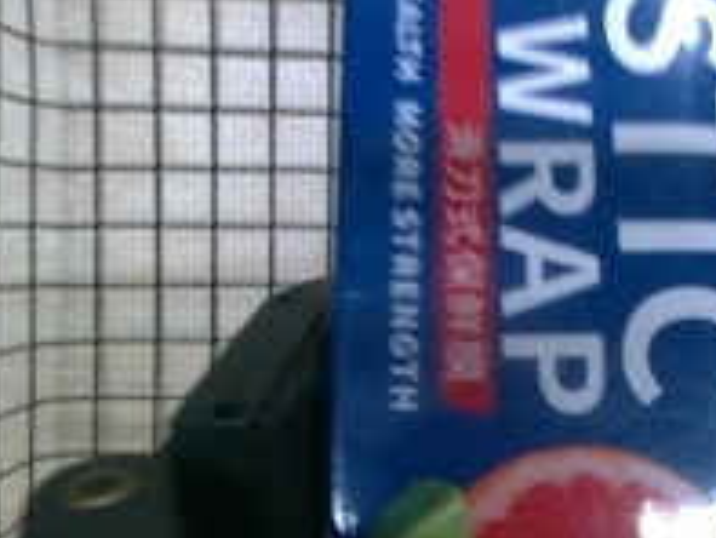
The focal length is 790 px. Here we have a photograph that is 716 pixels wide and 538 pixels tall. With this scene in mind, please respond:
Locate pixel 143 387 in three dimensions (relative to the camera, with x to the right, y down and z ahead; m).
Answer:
(-0.048, 0.027, 0.191)

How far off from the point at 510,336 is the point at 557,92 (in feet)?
0.087

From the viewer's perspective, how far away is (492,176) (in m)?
0.080

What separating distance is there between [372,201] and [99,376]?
12.9cm

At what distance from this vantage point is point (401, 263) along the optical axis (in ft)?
0.260

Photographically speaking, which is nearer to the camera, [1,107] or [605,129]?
[605,129]

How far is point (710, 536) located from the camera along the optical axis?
69 millimetres

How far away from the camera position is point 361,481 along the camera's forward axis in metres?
0.075

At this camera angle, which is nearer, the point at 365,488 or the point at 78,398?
the point at 365,488

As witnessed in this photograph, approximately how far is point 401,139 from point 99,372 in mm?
131

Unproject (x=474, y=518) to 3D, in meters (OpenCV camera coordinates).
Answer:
(0.011, 0.023, 0.072)

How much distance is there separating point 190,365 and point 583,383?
0.429 ft

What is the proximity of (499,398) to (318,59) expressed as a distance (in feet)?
0.413

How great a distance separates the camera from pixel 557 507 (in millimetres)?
71

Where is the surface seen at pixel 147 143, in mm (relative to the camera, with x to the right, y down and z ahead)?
(-46, -28, 187)

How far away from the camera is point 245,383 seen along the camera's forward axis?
3.17 inches

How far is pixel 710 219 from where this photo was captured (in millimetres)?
77

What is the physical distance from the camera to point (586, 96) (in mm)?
81

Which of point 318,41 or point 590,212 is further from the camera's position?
point 318,41

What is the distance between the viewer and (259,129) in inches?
7.29

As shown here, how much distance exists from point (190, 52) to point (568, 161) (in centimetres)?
12.7
